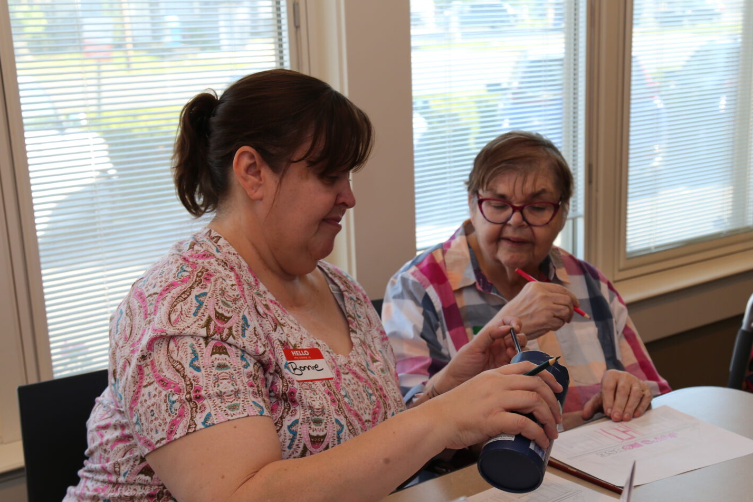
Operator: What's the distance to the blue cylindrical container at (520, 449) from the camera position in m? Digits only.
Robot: 1.32
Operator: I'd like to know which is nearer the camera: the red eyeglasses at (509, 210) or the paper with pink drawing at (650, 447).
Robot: paper with pink drawing
